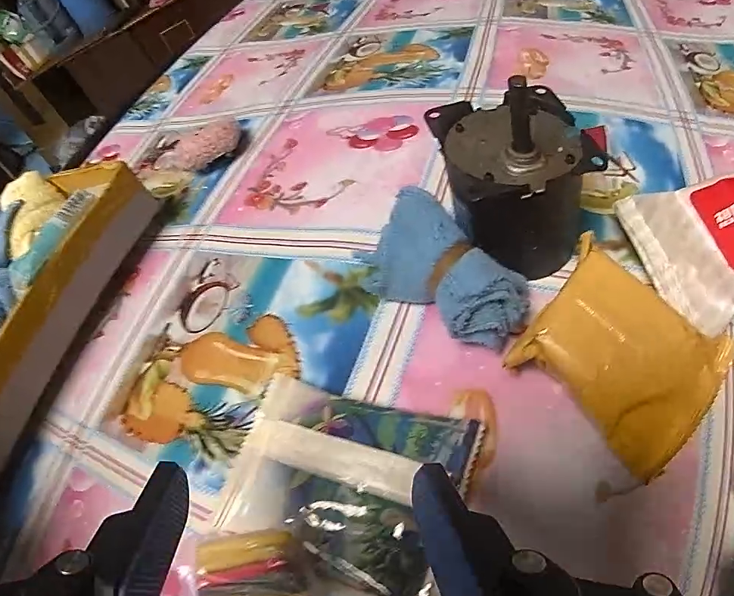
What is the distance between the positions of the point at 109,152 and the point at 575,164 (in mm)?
430

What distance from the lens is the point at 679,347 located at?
13.9cm

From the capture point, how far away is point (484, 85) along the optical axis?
0.301m

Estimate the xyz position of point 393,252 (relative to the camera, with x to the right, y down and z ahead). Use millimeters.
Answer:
(12, -19, 197)

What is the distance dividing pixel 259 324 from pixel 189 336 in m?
0.042

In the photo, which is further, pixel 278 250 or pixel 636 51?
pixel 636 51

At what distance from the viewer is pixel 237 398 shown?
7.94 inches

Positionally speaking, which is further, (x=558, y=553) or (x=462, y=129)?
(x=462, y=129)

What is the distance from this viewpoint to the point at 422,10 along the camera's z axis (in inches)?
16.64

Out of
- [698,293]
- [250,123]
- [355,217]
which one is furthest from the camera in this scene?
[250,123]

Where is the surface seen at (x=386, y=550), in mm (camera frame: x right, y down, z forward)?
(8, 82, 137)

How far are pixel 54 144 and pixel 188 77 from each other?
2070 millimetres

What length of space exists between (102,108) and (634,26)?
1.815m

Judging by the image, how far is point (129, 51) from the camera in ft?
4.174

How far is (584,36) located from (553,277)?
0.269 metres

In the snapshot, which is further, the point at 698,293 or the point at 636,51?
the point at 636,51

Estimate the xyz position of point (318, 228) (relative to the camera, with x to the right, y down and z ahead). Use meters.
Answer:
(-0.026, -0.039, 0.255)

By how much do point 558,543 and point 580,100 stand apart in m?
0.263

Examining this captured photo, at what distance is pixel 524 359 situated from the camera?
162 mm

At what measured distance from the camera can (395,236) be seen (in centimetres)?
19.6

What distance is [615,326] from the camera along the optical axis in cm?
14.7

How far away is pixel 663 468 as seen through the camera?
0.448ft

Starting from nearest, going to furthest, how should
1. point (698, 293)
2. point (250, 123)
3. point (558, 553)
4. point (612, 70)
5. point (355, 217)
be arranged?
point (558, 553)
point (698, 293)
point (355, 217)
point (612, 70)
point (250, 123)
